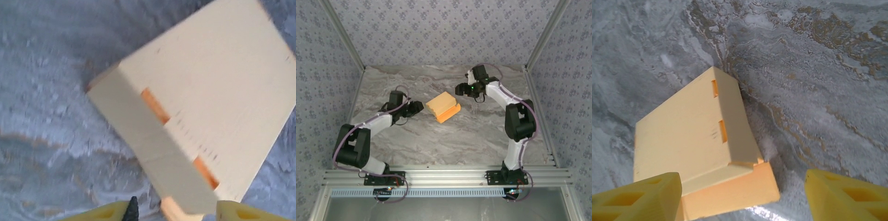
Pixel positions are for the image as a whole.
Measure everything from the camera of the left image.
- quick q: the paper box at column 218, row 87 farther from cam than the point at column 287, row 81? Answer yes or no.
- no
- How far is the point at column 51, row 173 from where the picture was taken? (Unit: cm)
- Roughly 16.0 centimeters.
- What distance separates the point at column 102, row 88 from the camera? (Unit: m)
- 0.161 meters from the camera.
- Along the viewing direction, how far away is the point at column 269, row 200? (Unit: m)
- Somewhere near 0.324 meters.
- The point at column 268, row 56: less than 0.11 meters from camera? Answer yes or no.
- no
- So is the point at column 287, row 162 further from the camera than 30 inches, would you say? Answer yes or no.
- no
